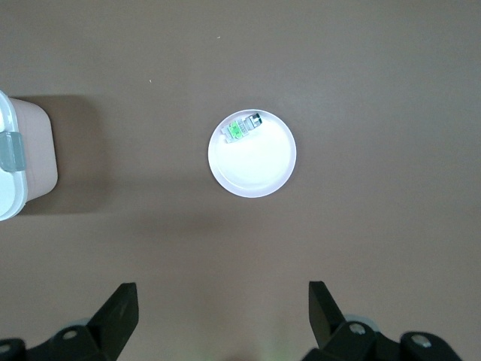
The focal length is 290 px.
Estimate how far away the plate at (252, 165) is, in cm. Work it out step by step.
Real span ≈ 18.6 cm
Edges: (252, 109), (252, 197)
Span in the image = 197 − 109 = 88 px
Distance from the camera = focal length × real span / span in the image = 290 × 18.6 / 88 = 61.3 cm
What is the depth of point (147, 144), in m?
0.63
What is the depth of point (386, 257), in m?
0.66
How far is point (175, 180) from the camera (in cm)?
64.1
